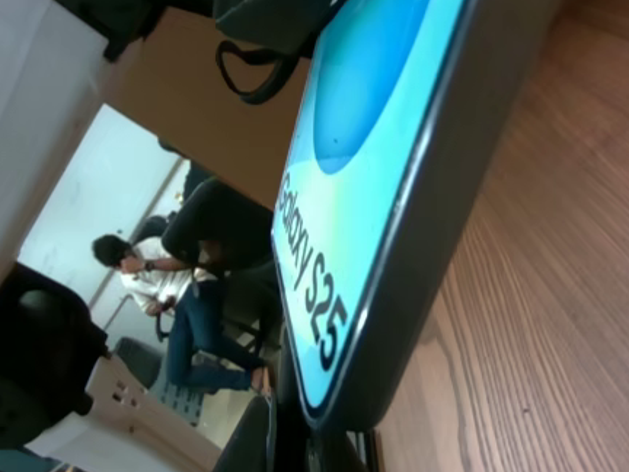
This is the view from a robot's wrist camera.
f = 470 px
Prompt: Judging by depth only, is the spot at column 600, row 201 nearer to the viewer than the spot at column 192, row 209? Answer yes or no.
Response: Yes.

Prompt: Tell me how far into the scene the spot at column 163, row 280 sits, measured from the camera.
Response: About 2.41 m.

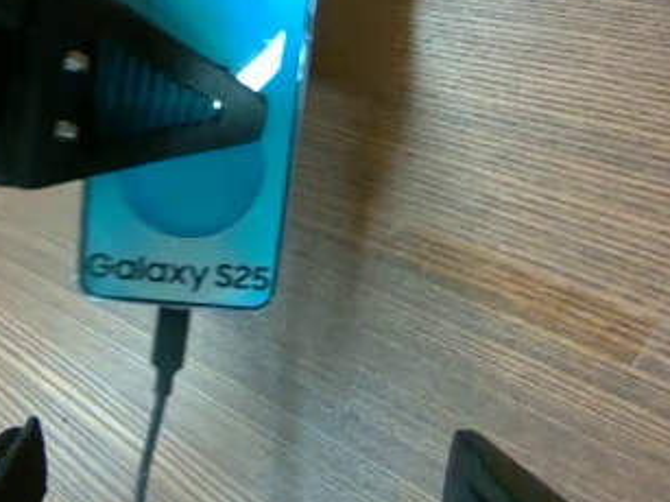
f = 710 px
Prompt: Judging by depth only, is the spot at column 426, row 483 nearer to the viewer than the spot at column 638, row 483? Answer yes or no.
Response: No.

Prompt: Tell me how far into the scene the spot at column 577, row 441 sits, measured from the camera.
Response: About 0.24 m.

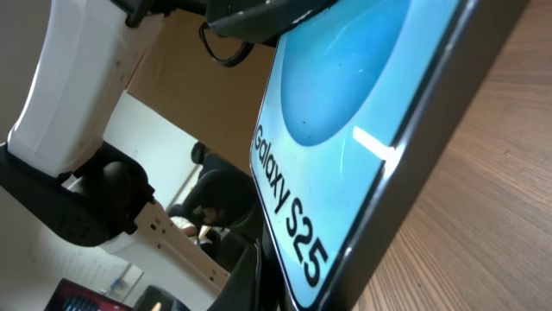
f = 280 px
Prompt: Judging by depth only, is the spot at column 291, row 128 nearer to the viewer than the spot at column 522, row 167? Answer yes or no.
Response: Yes.

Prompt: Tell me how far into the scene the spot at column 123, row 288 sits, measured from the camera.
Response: About 2.76 m.

